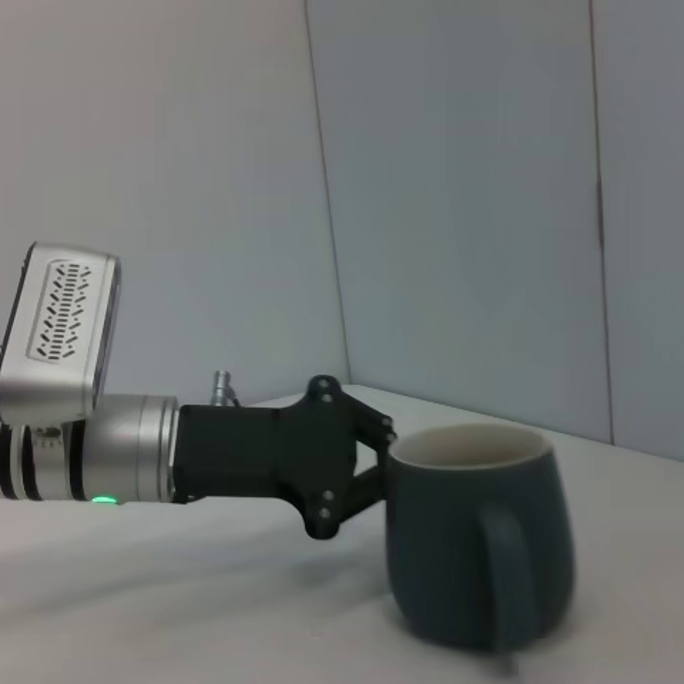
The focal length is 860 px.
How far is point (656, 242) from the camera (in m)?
0.611
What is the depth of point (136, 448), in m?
0.435
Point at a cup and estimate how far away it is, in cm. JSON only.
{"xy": [479, 535], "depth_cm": 38.7}
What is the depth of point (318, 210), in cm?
98.1
